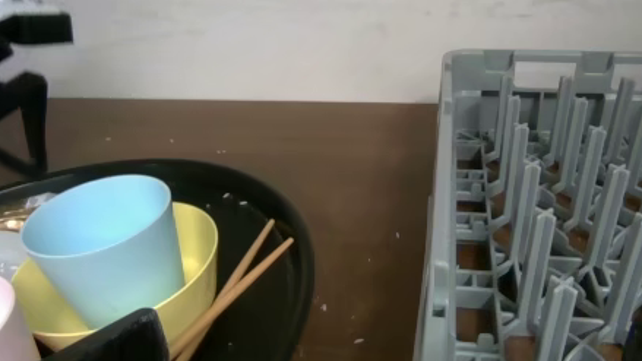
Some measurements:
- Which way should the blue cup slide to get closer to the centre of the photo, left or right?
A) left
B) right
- B) right
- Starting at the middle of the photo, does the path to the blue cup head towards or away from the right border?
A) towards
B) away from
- B) away from
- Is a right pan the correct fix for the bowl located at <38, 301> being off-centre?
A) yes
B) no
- B) no
